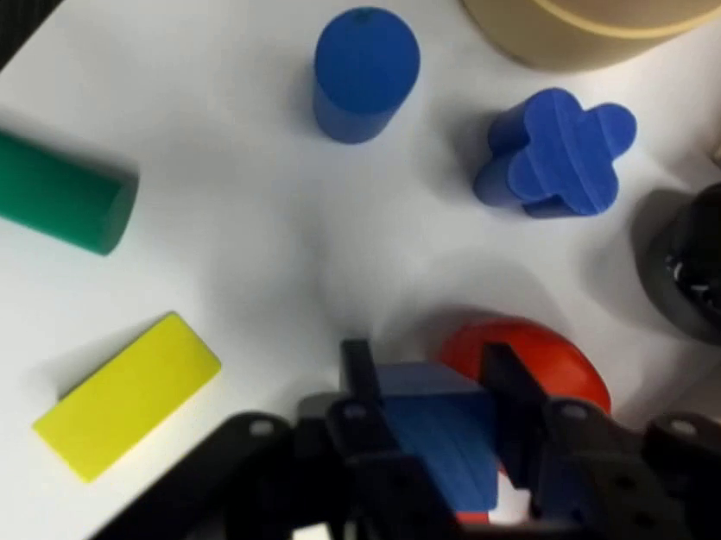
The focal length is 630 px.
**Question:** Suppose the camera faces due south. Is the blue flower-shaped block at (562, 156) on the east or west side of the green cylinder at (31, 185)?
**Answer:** west

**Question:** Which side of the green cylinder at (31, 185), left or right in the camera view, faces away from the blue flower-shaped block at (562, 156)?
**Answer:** left

